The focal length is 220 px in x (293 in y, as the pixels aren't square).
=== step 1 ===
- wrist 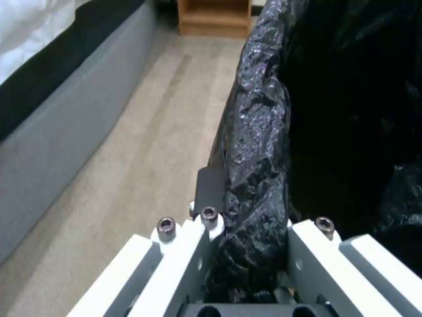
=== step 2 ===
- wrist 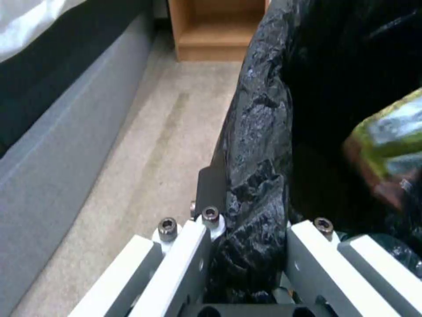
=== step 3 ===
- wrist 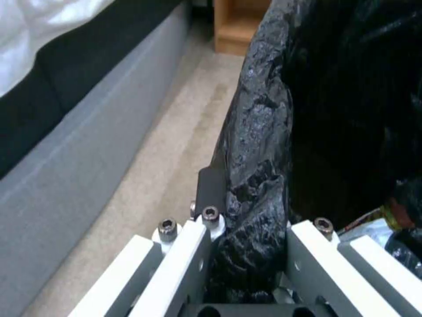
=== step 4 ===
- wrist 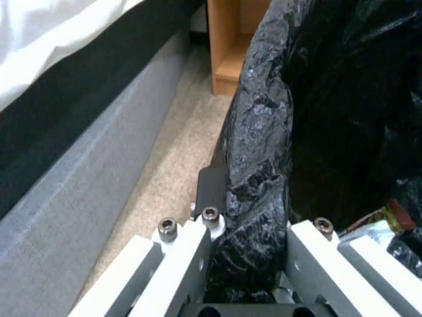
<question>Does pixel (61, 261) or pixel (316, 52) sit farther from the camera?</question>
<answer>Pixel (61, 261)</answer>
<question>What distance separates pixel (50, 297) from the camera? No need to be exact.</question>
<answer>15 inches</answer>
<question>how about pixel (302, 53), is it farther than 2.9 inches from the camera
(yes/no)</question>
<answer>Yes</answer>
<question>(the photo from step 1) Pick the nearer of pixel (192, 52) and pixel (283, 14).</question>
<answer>Pixel (283, 14)</answer>
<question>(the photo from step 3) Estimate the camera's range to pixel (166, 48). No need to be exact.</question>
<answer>30 inches</answer>
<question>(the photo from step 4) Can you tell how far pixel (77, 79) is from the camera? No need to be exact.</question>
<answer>15 inches</answer>
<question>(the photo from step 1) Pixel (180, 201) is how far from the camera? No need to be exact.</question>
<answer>23 inches</answer>
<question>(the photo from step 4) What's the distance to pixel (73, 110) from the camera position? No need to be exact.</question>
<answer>15 inches</answer>
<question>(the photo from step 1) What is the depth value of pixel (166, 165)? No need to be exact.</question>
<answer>26 inches</answer>
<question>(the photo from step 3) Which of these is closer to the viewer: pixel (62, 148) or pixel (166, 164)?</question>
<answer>Pixel (62, 148)</answer>
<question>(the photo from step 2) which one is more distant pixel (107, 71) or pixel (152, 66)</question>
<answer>Pixel (152, 66)</answer>
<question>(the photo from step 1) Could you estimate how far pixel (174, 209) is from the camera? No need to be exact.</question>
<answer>22 inches</answer>
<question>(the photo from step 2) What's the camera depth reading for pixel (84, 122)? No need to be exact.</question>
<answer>22 inches</answer>
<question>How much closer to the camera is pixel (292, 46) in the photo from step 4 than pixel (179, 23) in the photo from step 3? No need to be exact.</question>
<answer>30 inches</answer>
